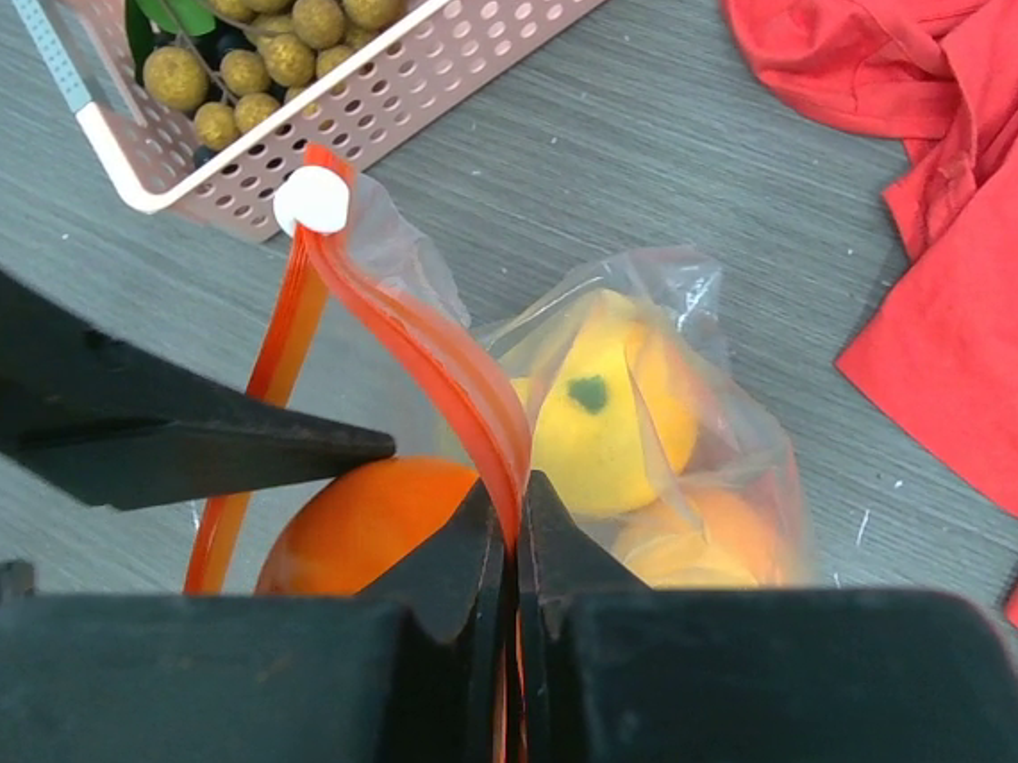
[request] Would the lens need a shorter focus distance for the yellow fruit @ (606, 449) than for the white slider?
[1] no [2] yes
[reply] [1] no
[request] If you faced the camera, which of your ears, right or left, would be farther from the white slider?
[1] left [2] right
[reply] [1] left
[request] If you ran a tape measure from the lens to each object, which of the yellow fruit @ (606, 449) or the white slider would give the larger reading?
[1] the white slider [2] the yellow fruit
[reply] [2] the yellow fruit
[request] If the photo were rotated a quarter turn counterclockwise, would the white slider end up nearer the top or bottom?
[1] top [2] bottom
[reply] [2] bottom
